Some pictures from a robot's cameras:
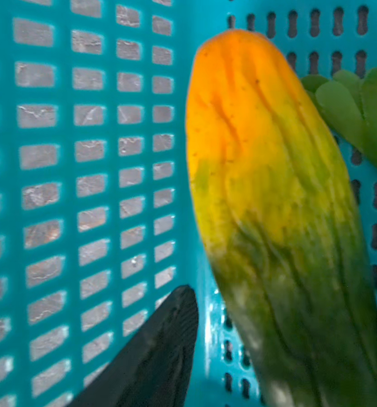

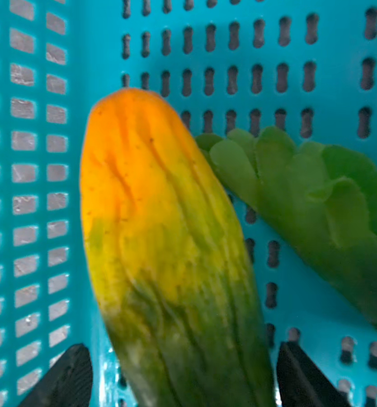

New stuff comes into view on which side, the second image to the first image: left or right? left
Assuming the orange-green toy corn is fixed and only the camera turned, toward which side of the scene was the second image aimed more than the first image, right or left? right
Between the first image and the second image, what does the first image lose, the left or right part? right
